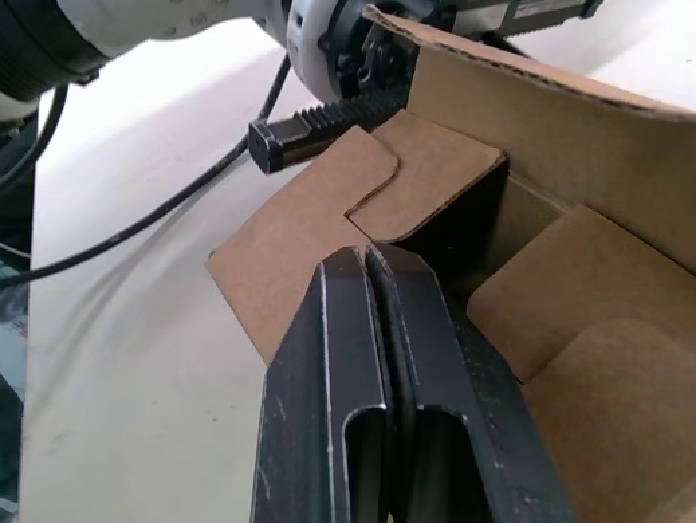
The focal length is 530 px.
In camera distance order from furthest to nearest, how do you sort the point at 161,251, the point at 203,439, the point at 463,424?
the point at 161,251 → the point at 203,439 → the point at 463,424

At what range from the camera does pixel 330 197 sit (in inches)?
4.96

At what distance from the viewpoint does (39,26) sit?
6.71 inches

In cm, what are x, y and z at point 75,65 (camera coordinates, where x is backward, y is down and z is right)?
(-18.7, -7.1, -9.9)

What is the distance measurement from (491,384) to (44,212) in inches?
12.36

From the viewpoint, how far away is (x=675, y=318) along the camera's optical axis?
88 millimetres

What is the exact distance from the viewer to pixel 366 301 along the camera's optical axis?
7.5 centimetres

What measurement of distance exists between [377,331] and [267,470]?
22mm

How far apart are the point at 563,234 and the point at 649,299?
0.061 ft

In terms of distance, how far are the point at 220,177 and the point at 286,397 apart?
0.707 feet

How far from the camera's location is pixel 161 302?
231 millimetres

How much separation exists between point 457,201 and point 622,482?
0.197 feet

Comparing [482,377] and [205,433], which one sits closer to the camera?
[482,377]

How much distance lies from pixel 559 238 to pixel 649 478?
0.043 metres

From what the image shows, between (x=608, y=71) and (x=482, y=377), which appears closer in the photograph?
(x=482, y=377)

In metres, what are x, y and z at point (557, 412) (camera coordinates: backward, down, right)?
(-0.085, 0.023, 0.032)

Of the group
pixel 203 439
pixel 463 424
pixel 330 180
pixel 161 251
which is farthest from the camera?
pixel 161 251

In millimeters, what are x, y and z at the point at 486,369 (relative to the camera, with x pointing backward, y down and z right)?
(-71, 14, 18)

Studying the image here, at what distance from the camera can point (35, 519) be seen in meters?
0.189

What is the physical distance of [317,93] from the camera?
0.176m

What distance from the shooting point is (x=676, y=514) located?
74 mm

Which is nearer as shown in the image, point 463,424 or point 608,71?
point 463,424

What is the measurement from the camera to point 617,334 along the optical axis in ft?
0.289
